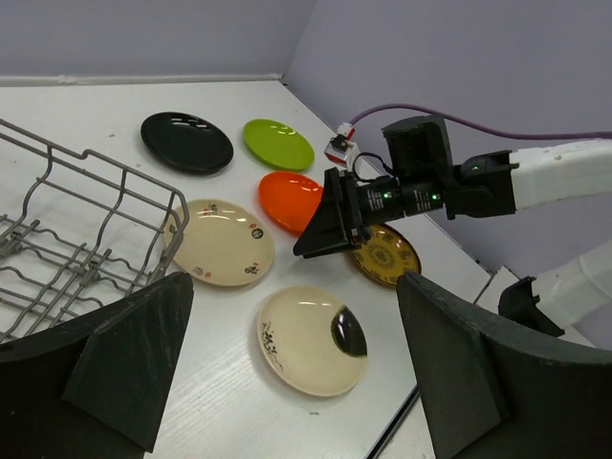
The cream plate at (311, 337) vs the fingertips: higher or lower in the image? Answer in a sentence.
The cream plate at (311, 337) is lower in the image.

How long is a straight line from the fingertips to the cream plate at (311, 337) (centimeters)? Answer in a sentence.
From the end effector fingertips to the cream plate at (311, 337) it is 35.4 centimeters.

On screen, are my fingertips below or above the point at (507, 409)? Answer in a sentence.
The fingertips appear above the point at (507, 409) in the picture.

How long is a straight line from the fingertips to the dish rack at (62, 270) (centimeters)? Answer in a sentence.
From the end effector fingertips to the dish rack at (62, 270) it is 35.2 centimeters.

